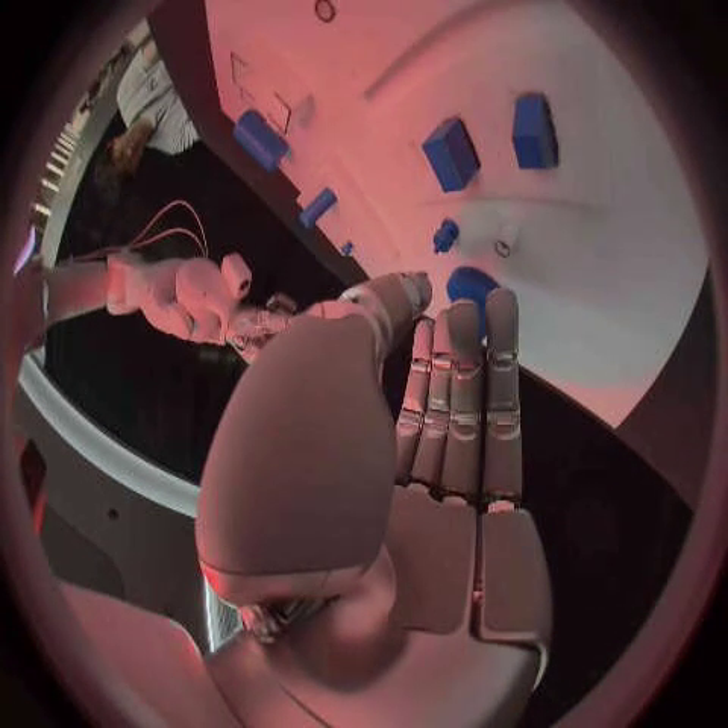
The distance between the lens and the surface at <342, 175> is 15 cm.
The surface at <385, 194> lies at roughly 14 cm from the camera.
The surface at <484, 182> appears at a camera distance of 7 cm.
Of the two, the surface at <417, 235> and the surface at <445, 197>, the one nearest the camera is the surface at <445, 197>.
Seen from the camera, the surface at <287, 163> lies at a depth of 21 cm.
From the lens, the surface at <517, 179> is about 6 cm away.
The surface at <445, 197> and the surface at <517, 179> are 5 cm apart.
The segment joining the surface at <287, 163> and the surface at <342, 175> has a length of 12 cm.
